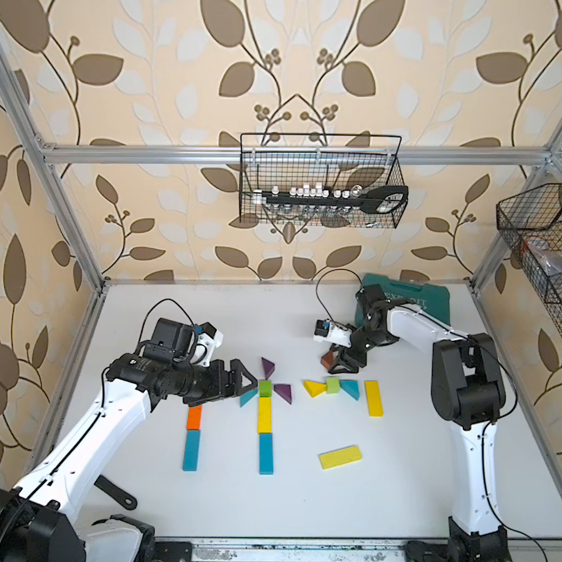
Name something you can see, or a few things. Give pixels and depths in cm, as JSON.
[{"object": "teal triangle block", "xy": [352, 387], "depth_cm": 97.5}, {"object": "purple triangle block", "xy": [283, 390], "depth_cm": 98.1}, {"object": "long yellow block", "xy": [342, 456], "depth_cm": 88.6}, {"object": "socket rail with sockets", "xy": [315, 199], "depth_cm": 83.5}]
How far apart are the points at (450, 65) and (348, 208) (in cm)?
33.5
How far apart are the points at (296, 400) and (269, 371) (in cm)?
10.0
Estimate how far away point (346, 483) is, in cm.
88.6
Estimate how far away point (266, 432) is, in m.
0.92
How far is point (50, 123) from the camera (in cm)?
90.0
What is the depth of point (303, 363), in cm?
105.1
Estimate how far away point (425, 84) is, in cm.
83.1
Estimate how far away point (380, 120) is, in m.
0.89
